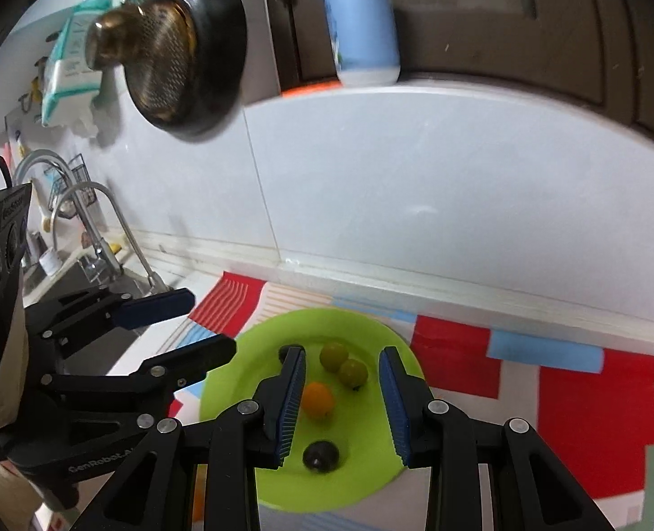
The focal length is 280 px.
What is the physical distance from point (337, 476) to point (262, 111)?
0.339 metres

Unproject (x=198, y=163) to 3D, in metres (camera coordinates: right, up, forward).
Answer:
(-0.174, 0.138, 0.327)

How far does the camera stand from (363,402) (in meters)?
0.231

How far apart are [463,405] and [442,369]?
0.044m

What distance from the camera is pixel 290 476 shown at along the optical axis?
17.8cm

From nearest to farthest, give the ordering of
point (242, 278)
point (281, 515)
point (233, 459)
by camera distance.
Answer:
point (233, 459)
point (281, 515)
point (242, 278)

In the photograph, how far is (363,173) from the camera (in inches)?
9.56

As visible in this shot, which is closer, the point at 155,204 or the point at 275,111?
the point at 275,111

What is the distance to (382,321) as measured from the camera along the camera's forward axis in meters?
0.296

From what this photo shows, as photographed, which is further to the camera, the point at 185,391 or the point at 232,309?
the point at 232,309

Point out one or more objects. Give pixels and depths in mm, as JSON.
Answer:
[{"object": "green fruits", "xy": [344, 365], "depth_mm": 246}, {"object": "dark plum", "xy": [321, 456], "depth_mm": 175}, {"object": "plate", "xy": [230, 376], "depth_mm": 264}]

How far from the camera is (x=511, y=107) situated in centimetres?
14.8

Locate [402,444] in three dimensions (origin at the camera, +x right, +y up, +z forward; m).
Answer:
(0.022, -0.053, 0.068)

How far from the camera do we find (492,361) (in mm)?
237

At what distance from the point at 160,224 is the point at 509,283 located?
0.574 m

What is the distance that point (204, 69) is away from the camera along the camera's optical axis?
19.7 centimetres

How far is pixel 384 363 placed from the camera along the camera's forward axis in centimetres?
10.3

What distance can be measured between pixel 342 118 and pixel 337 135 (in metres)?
0.017
